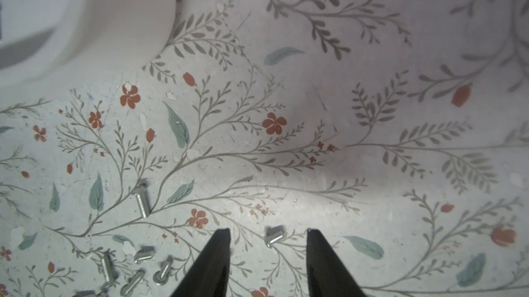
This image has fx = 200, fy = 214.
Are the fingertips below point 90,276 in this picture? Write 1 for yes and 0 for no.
0
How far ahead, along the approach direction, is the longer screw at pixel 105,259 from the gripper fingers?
about 4.0 cm
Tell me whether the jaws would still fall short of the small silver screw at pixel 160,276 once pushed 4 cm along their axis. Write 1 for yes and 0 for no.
0
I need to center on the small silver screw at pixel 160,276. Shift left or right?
left
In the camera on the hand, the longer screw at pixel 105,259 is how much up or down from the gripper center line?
down by 8.0 cm
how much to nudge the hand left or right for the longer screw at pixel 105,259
left by 13.6 cm
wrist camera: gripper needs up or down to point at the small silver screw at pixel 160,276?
down
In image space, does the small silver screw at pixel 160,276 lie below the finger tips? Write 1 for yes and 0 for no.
1
